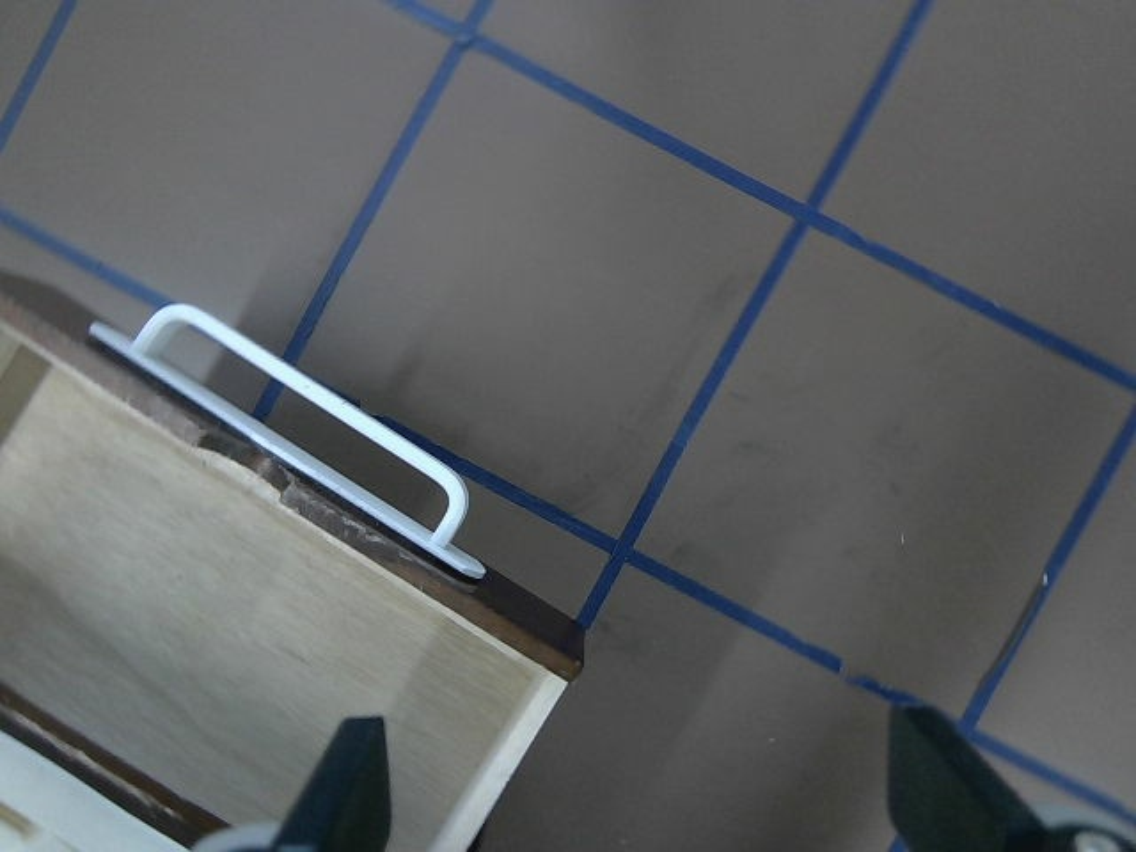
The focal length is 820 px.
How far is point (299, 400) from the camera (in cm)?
52.8
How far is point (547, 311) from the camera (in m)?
0.52
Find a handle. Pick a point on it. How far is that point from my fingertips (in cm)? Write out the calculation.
Where the fingertips would meet: at (633, 729), depth ~ 16.0 cm
Handle: at (160, 329), depth ~ 36.9 cm
Ahead = object depth - fingertip depth = 36.9 - 16.0 = 20.9 cm
Right of the fingertips ~ -19.9 cm
Down from the fingertips ~ -10.1 cm
Total distance = sqrt(ahead**2 + right**2 + down**2) = sqrt(20.9**2 + (-19.9)**2 + (-10.1)**2) = 30.6 cm
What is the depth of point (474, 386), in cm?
52.3
